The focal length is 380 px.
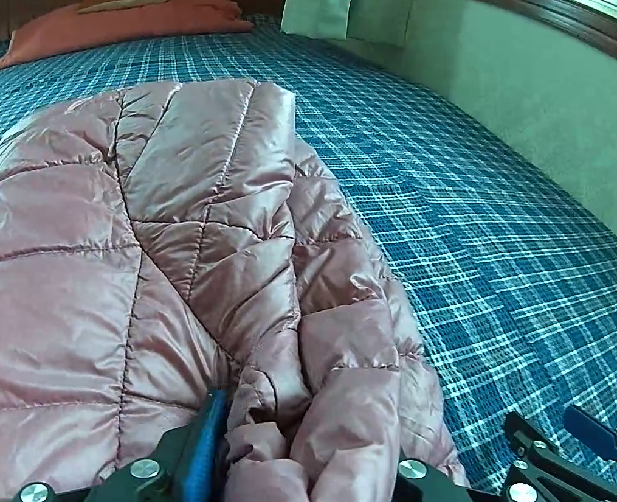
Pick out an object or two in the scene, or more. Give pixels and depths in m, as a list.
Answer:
- pink puffy jacket [135,291]: 0.129 m
- bed [493,254]: 0.325 m

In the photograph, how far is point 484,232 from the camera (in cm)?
35.2

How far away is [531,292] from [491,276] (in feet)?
0.145

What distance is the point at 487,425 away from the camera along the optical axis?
0.625 ft

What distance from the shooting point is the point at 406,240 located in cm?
31.7

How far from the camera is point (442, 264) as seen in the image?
298 mm

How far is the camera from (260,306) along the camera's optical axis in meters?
0.127

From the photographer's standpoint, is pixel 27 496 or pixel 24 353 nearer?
pixel 27 496

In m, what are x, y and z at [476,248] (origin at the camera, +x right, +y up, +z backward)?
(0.157, 0.007, -0.327)

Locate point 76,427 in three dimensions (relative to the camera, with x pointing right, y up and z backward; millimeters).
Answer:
(-70, -51, -88)

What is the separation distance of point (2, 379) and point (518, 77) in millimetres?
816

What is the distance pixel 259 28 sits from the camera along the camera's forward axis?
1348 mm

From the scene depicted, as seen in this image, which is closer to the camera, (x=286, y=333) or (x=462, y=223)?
(x=286, y=333)

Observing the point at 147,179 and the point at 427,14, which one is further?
the point at 427,14

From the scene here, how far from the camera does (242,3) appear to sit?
58.90 inches

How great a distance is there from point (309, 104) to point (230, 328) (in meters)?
0.504

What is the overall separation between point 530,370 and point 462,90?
2.303ft

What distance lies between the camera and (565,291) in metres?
0.309
